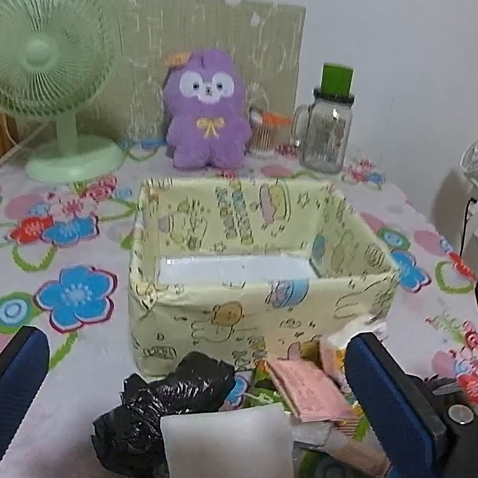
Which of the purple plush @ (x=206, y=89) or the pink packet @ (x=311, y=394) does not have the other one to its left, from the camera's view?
the purple plush
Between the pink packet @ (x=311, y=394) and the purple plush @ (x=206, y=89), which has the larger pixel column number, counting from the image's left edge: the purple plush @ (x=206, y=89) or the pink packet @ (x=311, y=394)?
the pink packet
